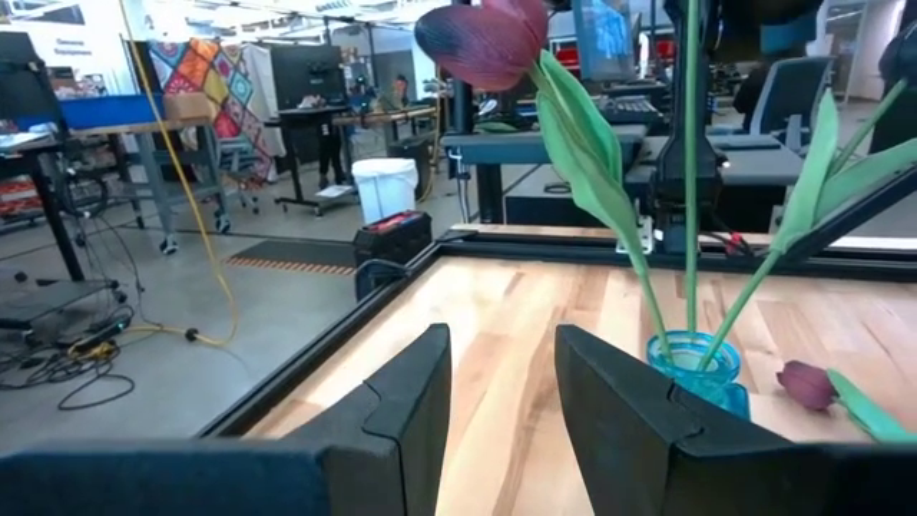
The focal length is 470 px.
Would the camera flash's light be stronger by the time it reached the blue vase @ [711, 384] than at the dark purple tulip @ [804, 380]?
yes
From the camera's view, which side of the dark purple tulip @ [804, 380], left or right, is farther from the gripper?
right
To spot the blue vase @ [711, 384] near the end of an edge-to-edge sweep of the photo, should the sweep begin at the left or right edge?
left
